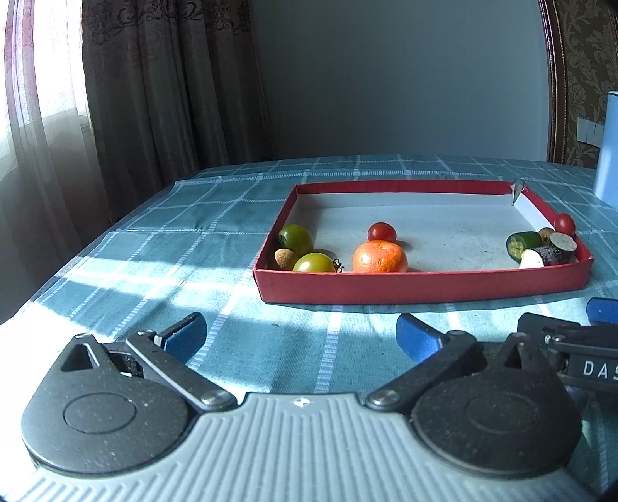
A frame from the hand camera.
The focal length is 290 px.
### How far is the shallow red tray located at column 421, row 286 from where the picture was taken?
around 192 millimeters

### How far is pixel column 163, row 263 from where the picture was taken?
around 298 millimeters

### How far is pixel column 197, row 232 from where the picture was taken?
around 356 millimeters

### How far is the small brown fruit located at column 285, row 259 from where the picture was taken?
around 239 millimeters

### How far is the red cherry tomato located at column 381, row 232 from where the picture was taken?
around 262 millimeters

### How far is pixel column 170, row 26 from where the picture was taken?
around 690 millimeters

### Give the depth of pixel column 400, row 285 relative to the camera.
around 195 millimeters

